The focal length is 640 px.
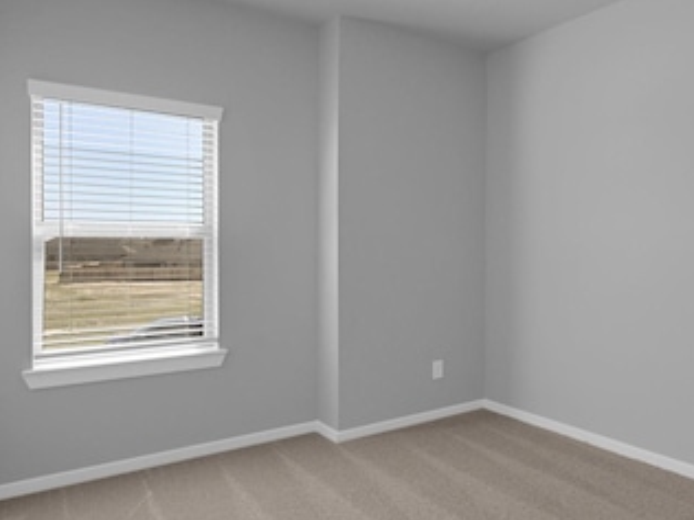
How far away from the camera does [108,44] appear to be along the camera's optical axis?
360 cm

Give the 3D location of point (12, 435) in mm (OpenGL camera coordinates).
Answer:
(-1521, -835, -3423)

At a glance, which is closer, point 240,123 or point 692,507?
point 692,507

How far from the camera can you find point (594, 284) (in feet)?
11.7

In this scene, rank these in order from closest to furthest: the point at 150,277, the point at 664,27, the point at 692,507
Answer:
the point at 692,507, the point at 664,27, the point at 150,277

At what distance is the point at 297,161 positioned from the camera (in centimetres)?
410

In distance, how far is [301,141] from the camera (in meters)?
4.11

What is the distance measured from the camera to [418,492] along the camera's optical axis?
10.0ft

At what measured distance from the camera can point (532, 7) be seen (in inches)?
141

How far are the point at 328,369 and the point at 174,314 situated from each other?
0.93m

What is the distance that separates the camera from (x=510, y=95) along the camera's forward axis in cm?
423

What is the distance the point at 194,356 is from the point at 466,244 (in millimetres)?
1871

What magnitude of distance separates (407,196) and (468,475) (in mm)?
1808

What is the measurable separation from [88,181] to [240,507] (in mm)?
1820

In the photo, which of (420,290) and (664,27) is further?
(420,290)

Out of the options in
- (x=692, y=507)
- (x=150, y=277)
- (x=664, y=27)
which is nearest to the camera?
(x=692, y=507)

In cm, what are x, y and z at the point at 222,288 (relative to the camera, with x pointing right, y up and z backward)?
(-67, -17, -393)

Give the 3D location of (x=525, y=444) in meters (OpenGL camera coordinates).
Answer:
(1.07, -1.10, -3.63)

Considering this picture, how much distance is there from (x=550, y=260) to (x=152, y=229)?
7.59ft

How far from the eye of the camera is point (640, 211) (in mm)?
3249

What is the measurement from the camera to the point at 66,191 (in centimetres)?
357

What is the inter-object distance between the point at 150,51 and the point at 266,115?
0.67 m

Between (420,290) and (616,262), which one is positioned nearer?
(616,262)
